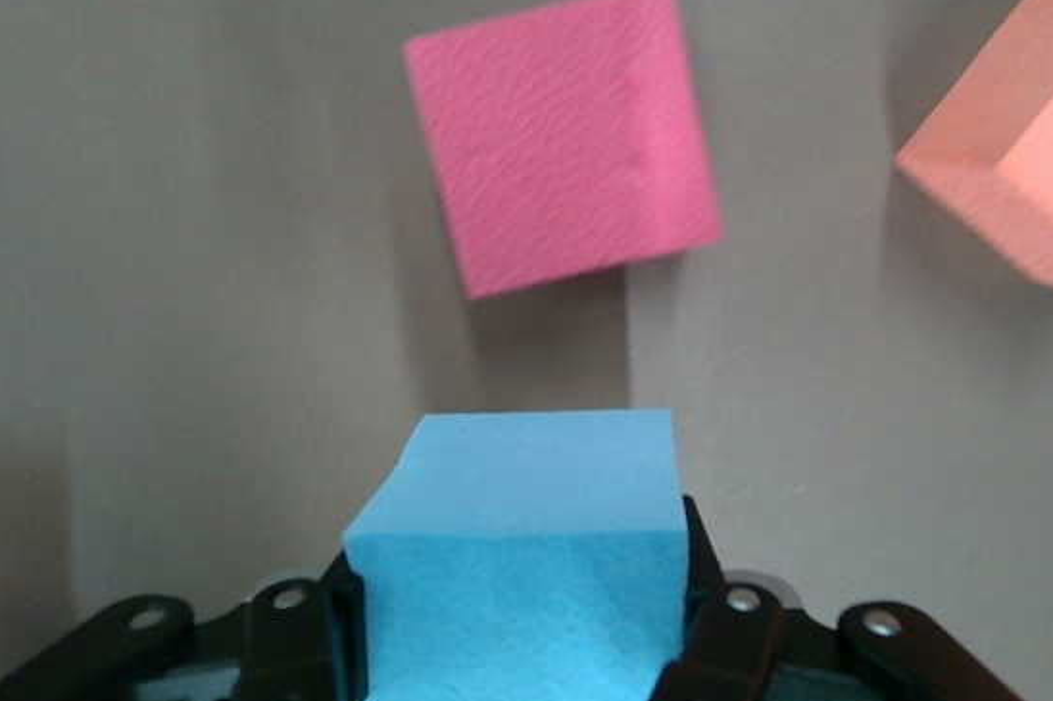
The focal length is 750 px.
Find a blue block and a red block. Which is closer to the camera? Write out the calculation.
Blue block: pixel (521, 565), depth: about 11.9 cm
Red block: pixel (560, 137), depth: about 16.5 cm
Comparison: 11.9 < 16.5
Answer: blue block
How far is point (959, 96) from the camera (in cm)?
21.0
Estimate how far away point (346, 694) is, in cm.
12.0
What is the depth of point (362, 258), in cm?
23.0
